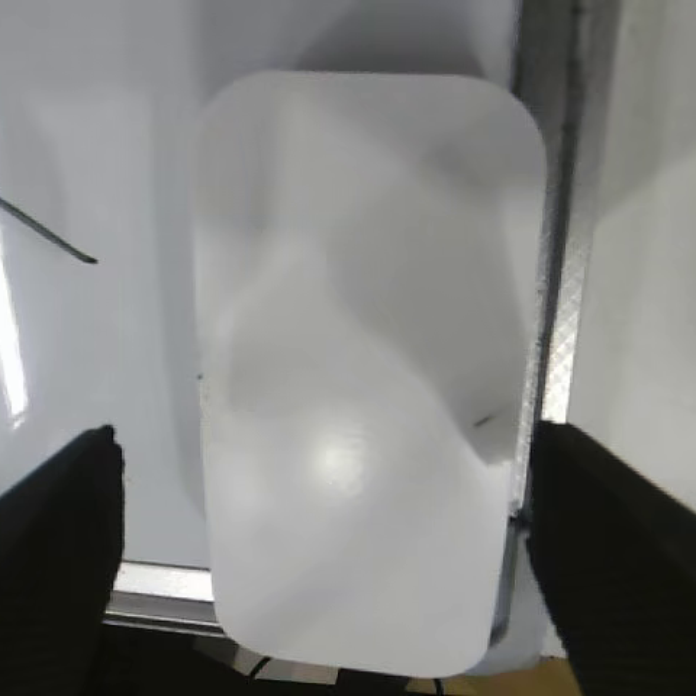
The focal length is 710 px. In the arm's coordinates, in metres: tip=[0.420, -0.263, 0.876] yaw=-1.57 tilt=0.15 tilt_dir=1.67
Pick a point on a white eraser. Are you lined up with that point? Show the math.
White eraser: pixel (363, 364)
Spot straight below the gripper: (333, 418)
Gap right in the image: about 0.005 m
Gap up in the image: about 0.011 m
Image right, in the arm's axes = (cos(yaw), sin(yaw)) = (cos(-1.57), sin(-1.57)) = (0.001, -1.000)
Image up, in the arm's axes = (-sin(yaw), cos(yaw)) = (1.000, 0.001)
Move = gap right * image right + gap up * image up = 0.005 * (0.001, -1.000) + 0.011 * (1.000, 0.001) = (0.011, -0.005) m
Goal = tip + move = (0.420, -0.263) + (0.011, -0.005) = (0.431, -0.268) m
Distance to move = sqrt(0.011^2 + (-0.005)^2) = 0.012 m
Lined up (within 0.02 m)? 0.012 < 0.02, so yes
